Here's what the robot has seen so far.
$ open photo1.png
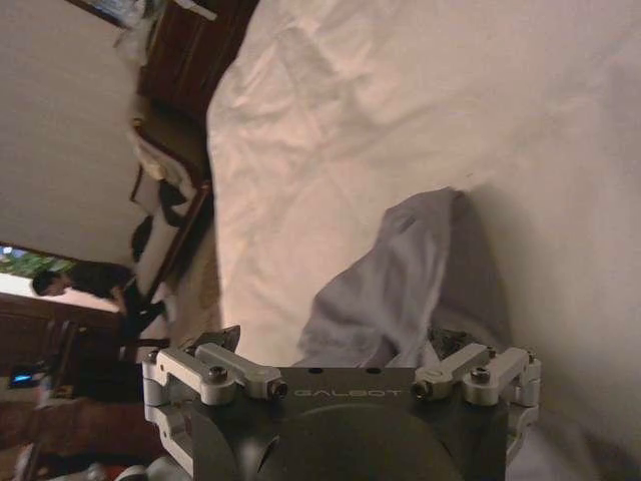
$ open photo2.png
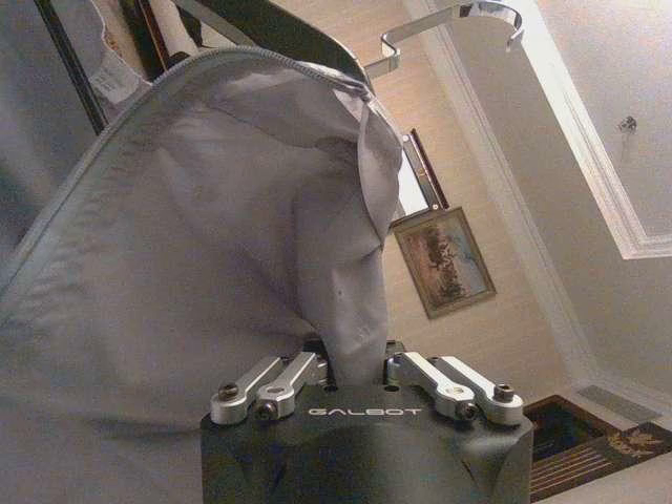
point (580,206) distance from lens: 280.6 centimetres
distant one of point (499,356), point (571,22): point (499,356)
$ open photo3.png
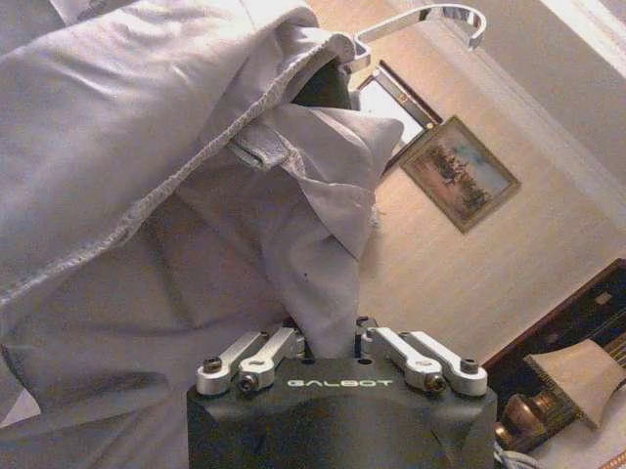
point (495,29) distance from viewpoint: 283.8 centimetres
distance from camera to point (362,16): 337.8 centimetres
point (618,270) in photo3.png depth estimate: 300.2 centimetres
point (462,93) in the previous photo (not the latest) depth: 368.2 centimetres
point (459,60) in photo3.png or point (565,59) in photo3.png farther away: point (459,60) in photo3.png
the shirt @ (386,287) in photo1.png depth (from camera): 33.2 centimetres
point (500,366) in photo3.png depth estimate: 319.4 centimetres
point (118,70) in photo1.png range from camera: 304.5 centimetres
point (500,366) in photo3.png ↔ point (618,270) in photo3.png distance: 120.2 centimetres
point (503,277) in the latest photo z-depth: 332.5 centimetres
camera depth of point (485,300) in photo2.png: 357.0 centimetres
